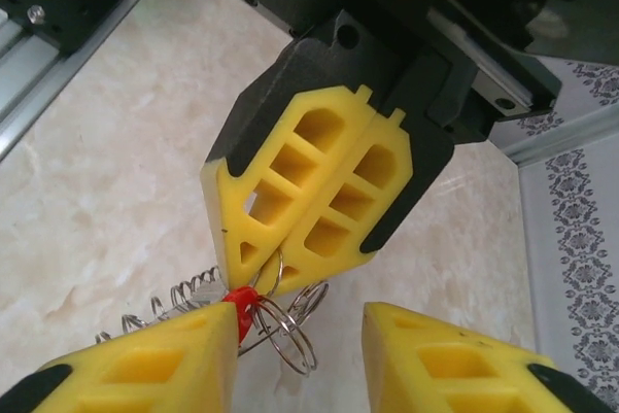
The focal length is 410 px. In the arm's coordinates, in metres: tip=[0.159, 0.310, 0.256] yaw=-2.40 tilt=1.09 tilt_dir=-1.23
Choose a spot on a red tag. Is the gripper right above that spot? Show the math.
Red tag: at (244, 297)
Spot straight below the gripper: (257, 332)
Error right in the picture ~ -0.007 m
Error up in the picture ~ 0.007 m
Picture right, in the arm's axes = (cos(yaw), sin(yaw)) = (cos(-2.40), sin(-2.40)) = (-0.737, -0.675)
Picture up, in the arm's axes = (-sin(yaw), cos(yaw)) = (0.675, -0.737)
Move = error right * picture right + error up * picture up = -0.007 * (-0.737, -0.675) + 0.007 * (0.675, -0.737) = (0.010, 0.000) m
Goal = tip + move = (0.159, 0.310) + (0.010, 0.000) = (0.169, 0.310) m
Distance to move = sqrt(0.010**2 + 0.000**2) = 0.010 m
Lined up (within 0.02 m)? 0.010 < 0.02, so yes
